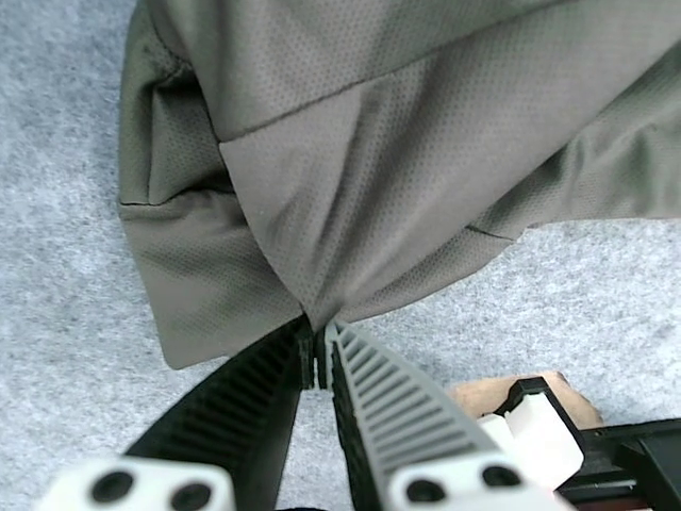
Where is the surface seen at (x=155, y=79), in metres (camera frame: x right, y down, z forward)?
(-0.050, -0.048, 0.131)

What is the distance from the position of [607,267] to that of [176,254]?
17.3 cm

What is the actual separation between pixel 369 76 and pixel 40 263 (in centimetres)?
13.7

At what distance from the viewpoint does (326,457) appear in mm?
255

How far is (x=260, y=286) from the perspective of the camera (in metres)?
0.173

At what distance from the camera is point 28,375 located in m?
0.209

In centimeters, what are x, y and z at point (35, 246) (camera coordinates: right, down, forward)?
(-10.9, -0.4, 17.3)

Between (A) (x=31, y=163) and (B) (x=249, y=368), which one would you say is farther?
(A) (x=31, y=163)

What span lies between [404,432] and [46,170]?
142 millimetres

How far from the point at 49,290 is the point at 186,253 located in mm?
64

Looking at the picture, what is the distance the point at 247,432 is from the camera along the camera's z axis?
8.8cm

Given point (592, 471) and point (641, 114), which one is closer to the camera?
point (641, 114)

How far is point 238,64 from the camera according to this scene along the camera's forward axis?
122mm

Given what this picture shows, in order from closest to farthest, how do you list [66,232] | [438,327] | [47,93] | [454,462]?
[454,462]
[47,93]
[66,232]
[438,327]

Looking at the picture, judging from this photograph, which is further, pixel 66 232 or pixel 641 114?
pixel 66 232

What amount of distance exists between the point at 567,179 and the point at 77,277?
179 millimetres

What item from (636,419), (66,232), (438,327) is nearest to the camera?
(66,232)

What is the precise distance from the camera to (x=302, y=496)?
28.1 centimetres

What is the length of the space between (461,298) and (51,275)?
0.163 metres

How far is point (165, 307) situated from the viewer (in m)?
0.170

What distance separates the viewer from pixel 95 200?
0.165 m

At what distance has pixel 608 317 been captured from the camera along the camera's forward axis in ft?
0.725

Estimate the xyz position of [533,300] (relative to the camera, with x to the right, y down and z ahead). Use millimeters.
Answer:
(85, 19, 211)
